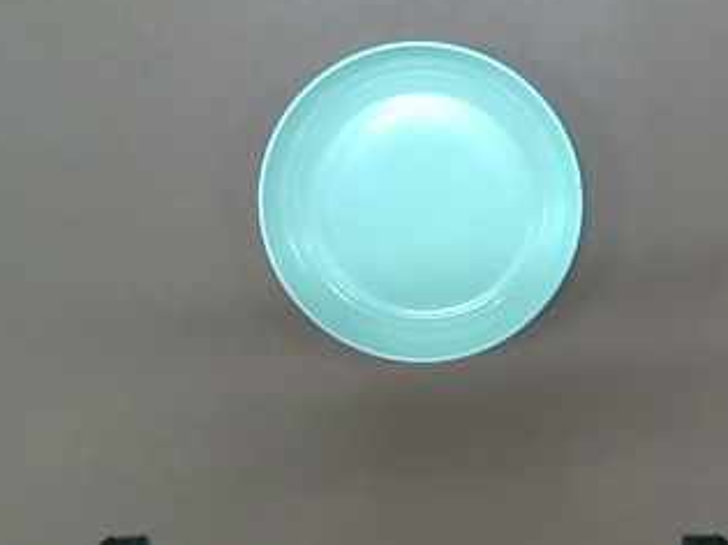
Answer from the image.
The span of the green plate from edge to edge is 0.197m.
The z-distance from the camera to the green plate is 0.564m.
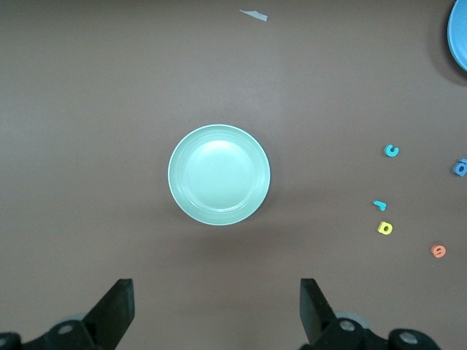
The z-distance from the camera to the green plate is 0.566m.
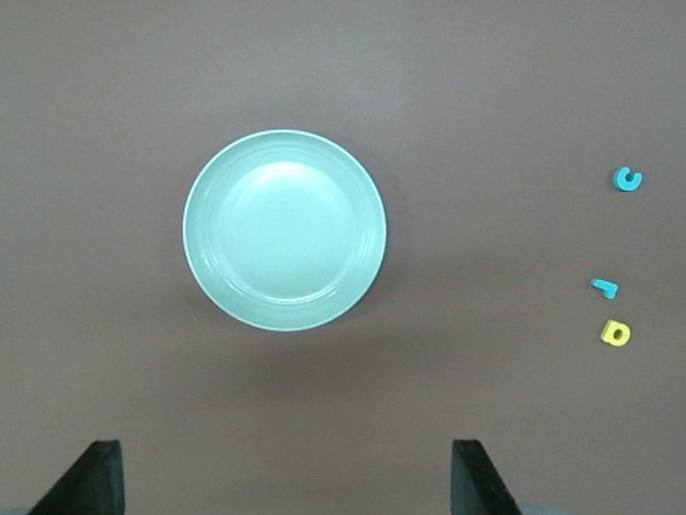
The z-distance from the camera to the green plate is 0.562m.
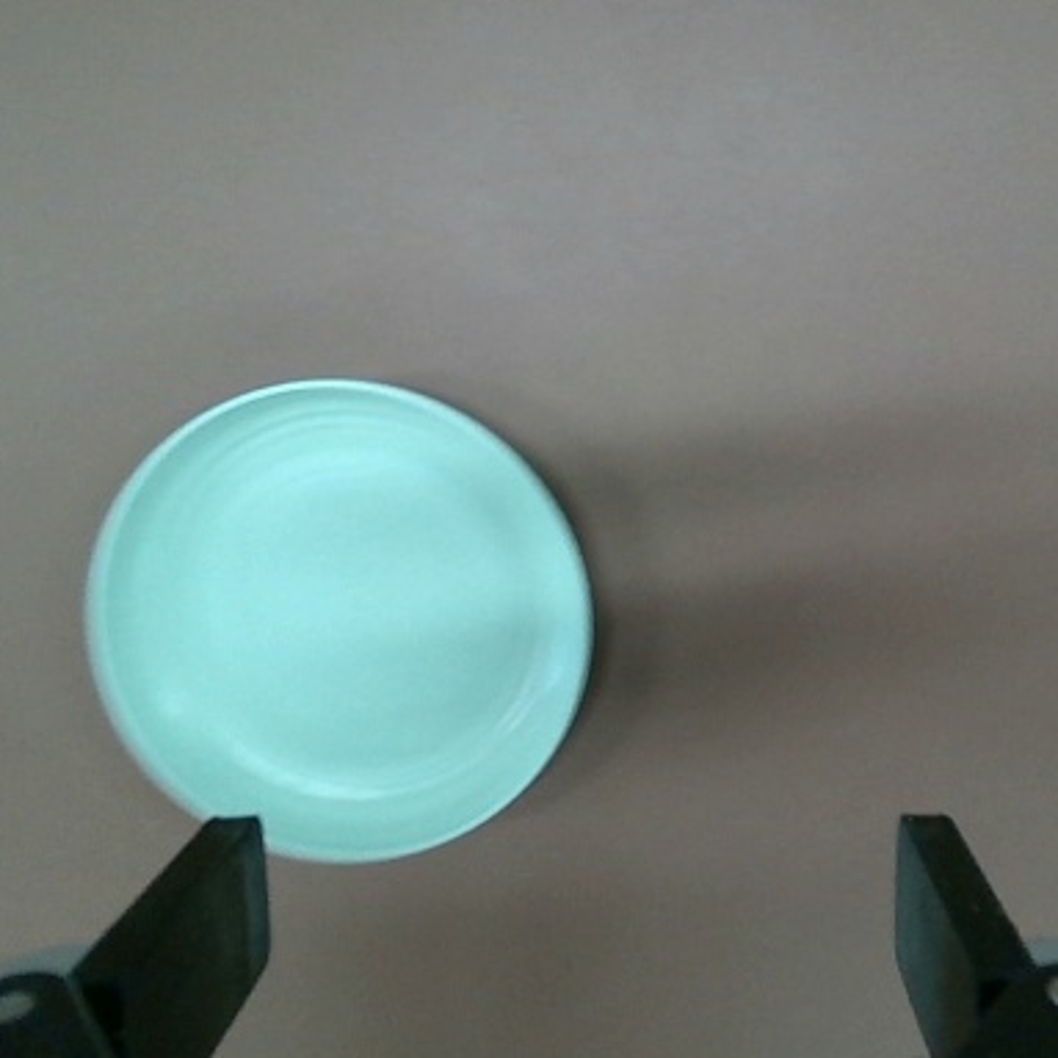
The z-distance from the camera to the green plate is 0.443m.
